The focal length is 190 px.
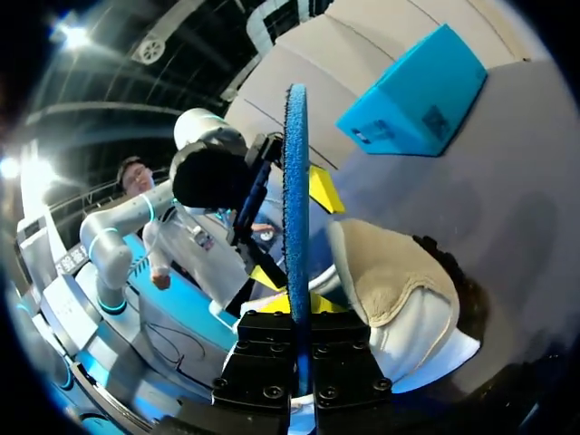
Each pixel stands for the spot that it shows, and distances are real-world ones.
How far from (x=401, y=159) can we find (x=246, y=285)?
34.31 inches

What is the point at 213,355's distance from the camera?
5.604 feet

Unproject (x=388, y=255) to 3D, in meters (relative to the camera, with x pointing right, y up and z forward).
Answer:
(0.036, -0.014, 0.075)

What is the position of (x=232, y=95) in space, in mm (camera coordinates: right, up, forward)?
(-2176, 3915, 4636)

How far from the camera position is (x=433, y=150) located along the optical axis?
9.01 inches

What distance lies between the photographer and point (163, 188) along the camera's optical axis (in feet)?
1.743

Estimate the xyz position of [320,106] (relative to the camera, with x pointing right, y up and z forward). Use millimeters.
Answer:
(155, 1053, 1496)

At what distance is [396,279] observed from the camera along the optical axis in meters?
0.068

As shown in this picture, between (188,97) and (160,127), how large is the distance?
1.117m

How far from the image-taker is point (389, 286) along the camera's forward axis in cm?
6.7

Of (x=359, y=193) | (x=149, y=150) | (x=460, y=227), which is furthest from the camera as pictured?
(x=149, y=150)

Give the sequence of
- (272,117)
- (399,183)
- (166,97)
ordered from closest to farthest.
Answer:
(399,183) < (272,117) < (166,97)

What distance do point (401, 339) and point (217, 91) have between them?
6.429 metres

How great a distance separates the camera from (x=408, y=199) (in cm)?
24.4

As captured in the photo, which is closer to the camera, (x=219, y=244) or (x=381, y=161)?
(x=381, y=161)

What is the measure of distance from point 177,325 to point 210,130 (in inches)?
96.57

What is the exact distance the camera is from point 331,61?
1.259 metres

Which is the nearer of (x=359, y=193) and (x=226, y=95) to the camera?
(x=359, y=193)

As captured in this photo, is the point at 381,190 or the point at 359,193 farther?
the point at 359,193

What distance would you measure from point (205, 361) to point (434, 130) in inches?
101.93

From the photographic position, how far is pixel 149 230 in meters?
0.695

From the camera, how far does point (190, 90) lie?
3553 millimetres

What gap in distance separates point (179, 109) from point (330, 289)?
19.347ft
